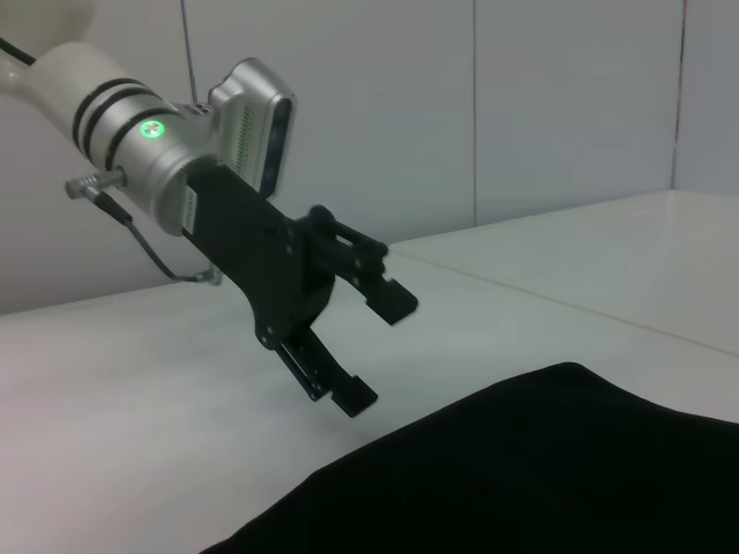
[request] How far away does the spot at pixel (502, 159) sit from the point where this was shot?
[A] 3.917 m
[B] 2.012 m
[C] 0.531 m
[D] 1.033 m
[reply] D
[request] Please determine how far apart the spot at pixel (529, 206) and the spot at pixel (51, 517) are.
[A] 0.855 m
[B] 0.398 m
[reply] A
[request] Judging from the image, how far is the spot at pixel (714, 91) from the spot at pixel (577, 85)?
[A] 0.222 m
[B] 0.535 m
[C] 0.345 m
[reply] A
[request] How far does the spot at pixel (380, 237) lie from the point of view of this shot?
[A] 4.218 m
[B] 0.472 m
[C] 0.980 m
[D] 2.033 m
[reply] C
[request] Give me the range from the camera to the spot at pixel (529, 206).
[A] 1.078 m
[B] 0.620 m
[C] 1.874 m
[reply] A
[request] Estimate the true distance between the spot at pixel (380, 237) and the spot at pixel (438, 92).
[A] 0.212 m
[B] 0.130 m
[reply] A
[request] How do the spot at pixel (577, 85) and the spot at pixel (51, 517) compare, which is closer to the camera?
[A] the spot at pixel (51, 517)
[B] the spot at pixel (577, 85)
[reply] A
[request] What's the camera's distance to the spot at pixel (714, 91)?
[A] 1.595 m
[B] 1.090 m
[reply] B
